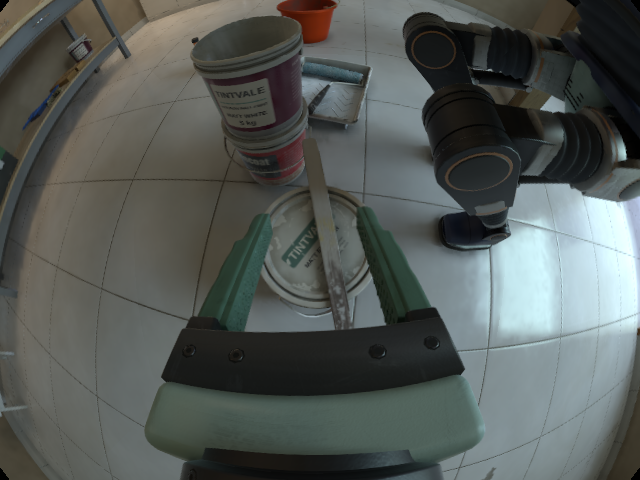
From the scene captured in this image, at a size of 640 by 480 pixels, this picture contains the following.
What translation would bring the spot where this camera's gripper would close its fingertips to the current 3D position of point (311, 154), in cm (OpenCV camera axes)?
(-1.0, -13.3, 22.1)

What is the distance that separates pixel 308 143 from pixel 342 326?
0.307 meters

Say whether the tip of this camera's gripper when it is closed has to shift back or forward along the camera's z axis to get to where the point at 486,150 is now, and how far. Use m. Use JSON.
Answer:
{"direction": "forward", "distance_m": 0.019}

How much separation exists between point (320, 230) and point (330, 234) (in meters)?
0.016

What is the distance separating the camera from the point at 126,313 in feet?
1.698

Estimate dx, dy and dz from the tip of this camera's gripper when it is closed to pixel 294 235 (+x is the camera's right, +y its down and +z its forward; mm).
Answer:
(-35, 7, 193)

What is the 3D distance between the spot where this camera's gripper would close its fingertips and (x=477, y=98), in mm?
242

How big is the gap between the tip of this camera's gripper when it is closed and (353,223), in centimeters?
20.7

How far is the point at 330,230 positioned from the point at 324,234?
1.1 centimetres

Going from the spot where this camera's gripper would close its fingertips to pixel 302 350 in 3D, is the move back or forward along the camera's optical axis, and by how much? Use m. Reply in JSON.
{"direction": "back", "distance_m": 0.111}

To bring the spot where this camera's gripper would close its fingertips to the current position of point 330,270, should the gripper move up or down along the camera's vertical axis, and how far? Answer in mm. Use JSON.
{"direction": "down", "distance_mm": 57}

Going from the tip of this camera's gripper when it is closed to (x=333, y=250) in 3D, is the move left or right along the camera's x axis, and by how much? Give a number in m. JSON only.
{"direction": "right", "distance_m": 0.024}

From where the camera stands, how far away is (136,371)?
46.8 cm

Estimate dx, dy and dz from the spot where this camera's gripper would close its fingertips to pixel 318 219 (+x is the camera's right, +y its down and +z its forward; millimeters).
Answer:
(2, -17, 186)

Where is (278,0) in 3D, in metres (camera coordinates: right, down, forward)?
(-0.323, -1.862, 1.142)

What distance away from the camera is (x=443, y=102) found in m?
0.221

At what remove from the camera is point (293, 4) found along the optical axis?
76.4cm

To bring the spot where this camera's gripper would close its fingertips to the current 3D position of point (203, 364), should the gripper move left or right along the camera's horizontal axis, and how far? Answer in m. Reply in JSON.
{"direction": "left", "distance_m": 0.027}

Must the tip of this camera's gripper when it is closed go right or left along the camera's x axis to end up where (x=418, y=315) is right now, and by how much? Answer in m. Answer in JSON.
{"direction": "right", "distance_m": 0.038}

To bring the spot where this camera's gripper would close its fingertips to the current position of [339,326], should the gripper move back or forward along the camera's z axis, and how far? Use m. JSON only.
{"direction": "forward", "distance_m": 0.141}
